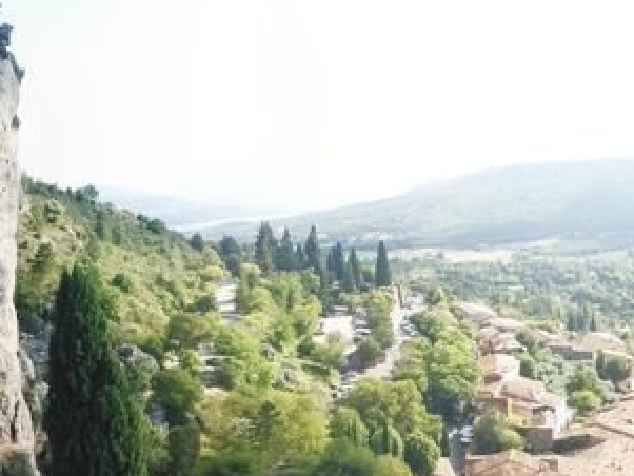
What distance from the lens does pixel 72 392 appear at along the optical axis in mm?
32961

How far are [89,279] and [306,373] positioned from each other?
4197 cm

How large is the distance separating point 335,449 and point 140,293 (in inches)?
1277

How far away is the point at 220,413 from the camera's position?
5004 centimetres

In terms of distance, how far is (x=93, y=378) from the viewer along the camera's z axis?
33297 mm

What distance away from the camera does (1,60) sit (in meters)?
34.3

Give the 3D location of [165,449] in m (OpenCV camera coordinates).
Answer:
(-4.59, 6.35, 44.67)

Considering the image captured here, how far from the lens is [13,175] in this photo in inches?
1415

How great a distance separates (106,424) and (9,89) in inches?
328

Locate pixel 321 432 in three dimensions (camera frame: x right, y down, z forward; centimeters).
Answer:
(0, 620, 4832)

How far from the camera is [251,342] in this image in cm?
6825

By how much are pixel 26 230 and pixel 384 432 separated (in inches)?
687

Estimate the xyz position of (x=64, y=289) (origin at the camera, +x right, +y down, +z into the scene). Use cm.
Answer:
(-594, 121, 3456)

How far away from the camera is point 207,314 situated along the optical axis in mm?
76285

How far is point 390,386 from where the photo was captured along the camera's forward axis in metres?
68.4

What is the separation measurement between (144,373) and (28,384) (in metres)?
12.6

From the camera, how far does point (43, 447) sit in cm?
3790

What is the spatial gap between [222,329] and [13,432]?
3228 centimetres
